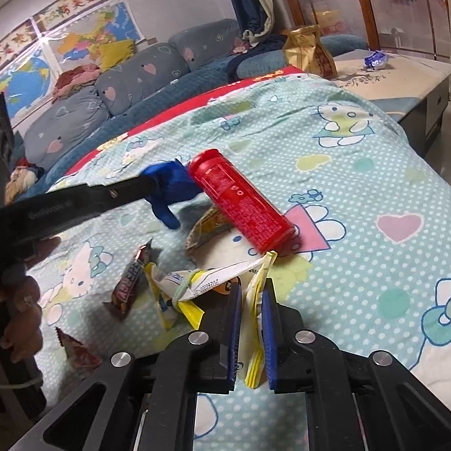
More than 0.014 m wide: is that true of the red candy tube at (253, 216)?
Yes

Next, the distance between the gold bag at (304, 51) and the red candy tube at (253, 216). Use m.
Straight line: 0.940 m.

